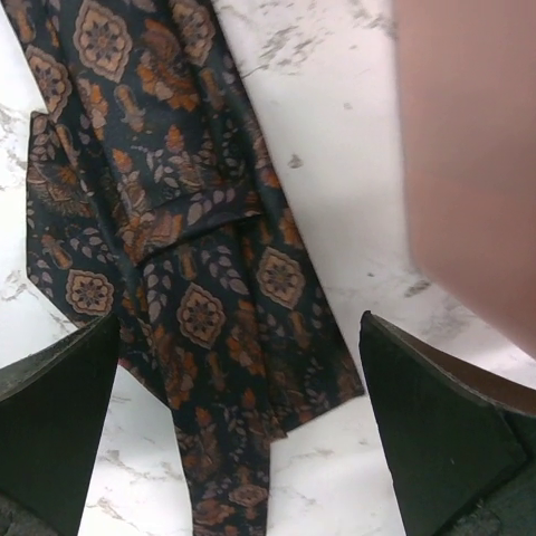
the fabric located at (162, 226) offset from gripper (L/R) (cm; positive means right) ... -2.3
remaining end effector advance to the fabric located at (162, 226) (cm) ... 1.6
